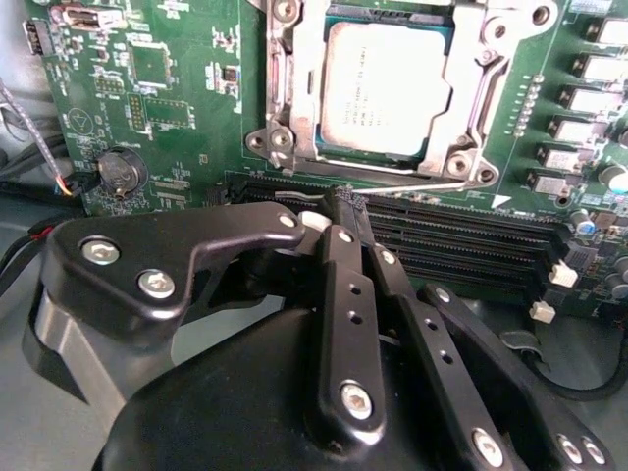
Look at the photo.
If this photo were rotated 90 degrees counterclockwise, would the coin battery near (121, 168) be above or below the cpu?
Answer:
Below.
If someone who confuses left with right were asked to point at the object on the right here, which would they point at, the cpu or the coin battery near (121, 168)?
Answer:
The coin battery.
After turning the picture upside down, would the coin battery near (121, 168) end up nearer the bottom edge than the cpu?
Answer:
No.
Ranked by vertical place in the image, with rank 1 nearest the top edge, which of the coin battery near (121, 168) or the cpu has the lower-numbered rank?
Answer:
The cpu.
